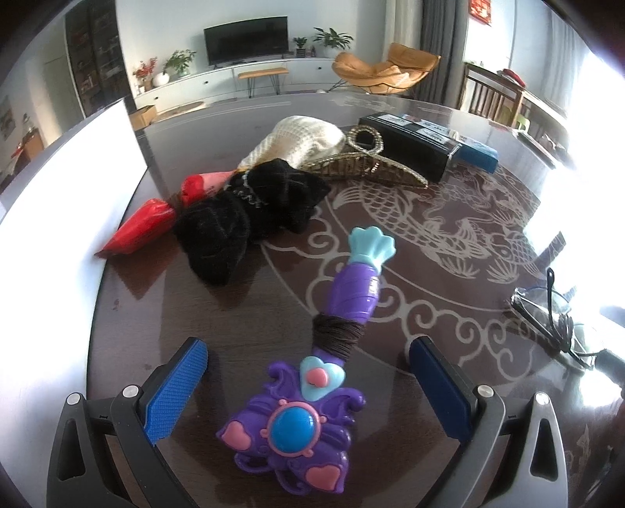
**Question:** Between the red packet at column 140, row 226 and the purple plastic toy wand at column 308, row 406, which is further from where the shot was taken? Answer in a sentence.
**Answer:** Between the purple plastic toy wand at column 308, row 406 and the red packet at column 140, row 226, the one lying at greater depth is the red packet.

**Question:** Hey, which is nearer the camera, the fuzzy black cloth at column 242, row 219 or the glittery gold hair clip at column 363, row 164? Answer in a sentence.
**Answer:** Of the fuzzy black cloth at column 242, row 219 and the glittery gold hair clip at column 363, row 164, nearest the camera position is the fuzzy black cloth.

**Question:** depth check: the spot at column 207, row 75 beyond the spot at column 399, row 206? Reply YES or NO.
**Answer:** YES

